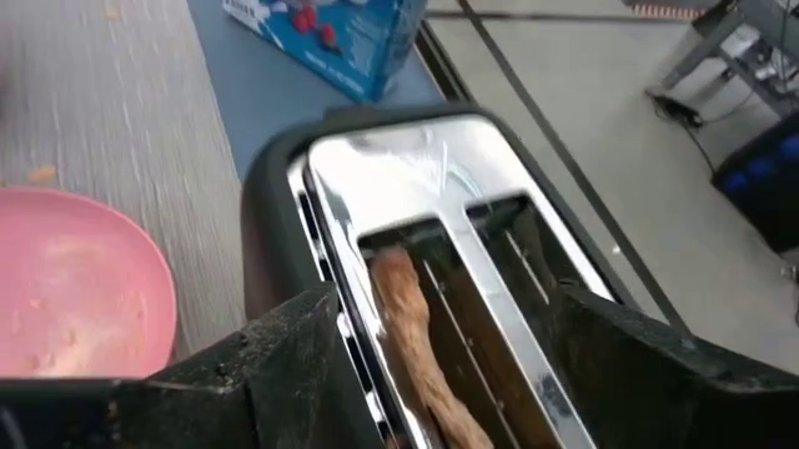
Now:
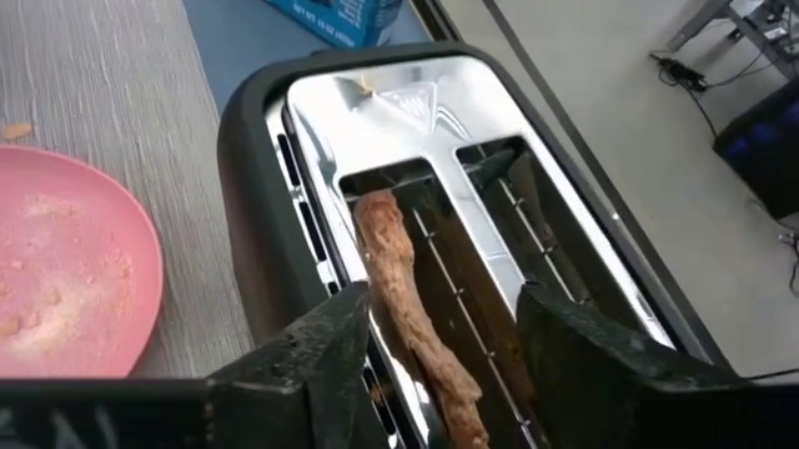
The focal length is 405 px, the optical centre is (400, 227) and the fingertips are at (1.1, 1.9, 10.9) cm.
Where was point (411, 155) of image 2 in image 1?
[423, 210]
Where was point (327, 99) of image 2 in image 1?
[346, 159]
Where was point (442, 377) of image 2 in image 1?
[457, 435]
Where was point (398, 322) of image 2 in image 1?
[416, 380]
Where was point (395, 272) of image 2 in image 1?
[412, 331]
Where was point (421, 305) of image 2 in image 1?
[436, 363]
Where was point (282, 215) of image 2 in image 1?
[302, 267]
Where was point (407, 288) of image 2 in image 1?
[423, 347]
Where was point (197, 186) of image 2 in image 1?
[212, 229]
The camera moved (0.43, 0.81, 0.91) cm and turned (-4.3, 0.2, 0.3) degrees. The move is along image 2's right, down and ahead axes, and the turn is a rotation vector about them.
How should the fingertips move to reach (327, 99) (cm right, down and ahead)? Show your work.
Same point in image 1: (346, 159)
Lens distortion: small
With the camera's turn undone = (346, 159) rotated by (4.3, -0.2, -0.3) degrees = (343, 128)
Disparity in y = 128 - 99 = 29 px
Pixels from centre = 128 - 227 = -99 px
Depth = (focal length · move down - pixels from centre · move ahead) / disparity = (405 · 0.81 - (-99) · 0.91) / 29 = (328.05 - (-90.09)) / 29 = 418.14 / 29 = 14.4 cm
Right of the camera = (x - centre x) · depth / focal length = (327 - 400) · 14.4 / 405 = -2.6 cm
Down from the camera = (y - centre y) · depth / focal length = (99 - 227) · 14.4 / 405 = -4.6 cm
Offset = (right, down, depth) - fingertips = (-2.6, -4.6, 14.4) - (1.1, 1.9, 10.9) = (-3.7, -6.5, 3.5) cm
Between the fingers? no
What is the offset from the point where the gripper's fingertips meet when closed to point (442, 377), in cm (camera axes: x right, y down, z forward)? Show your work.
Same point in image 1: (457, 435)
Lens distortion: small, but the shift is too small to rely on once the turn is undone
Estimated depth ≈ 10.9 cm
Right of the camera = (x - centre x) · depth / focal length = (442 - 400) · 10.9 / 405 = 1.1 cm
Down from the camera = (y - centre y) · depth / focal length = (377 - 227) · 10.9 / 405 = 4.0 cm
Offset = (right, down, depth) - fingertips = (1.1, 4.0, 10.9) - (1.1, 1.9, 10.9) = (0.0, 2.1, 0.0) cm
Between the fingers? no
